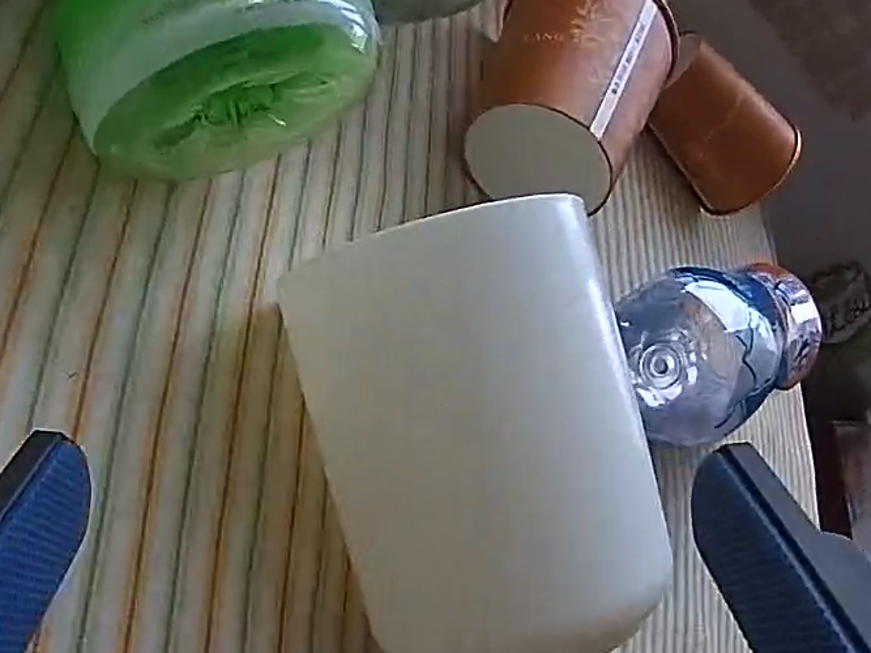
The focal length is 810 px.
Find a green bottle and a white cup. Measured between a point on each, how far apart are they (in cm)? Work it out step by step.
Green bottle: at (217, 16), depth ≈ 13.2 cm
White cup: at (456, 346), depth ≈ 14.6 cm
Gap across the image ≈ 7.1 cm
Depth gap = 14.6 - 13.2 = 1.4 cm
Distance = √(gap across the image² + depth gap²) = √(7.1² + 1.4²) = 7.2 cm
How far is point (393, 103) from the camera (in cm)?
26.0
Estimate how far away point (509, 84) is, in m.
0.254
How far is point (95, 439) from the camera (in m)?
0.149
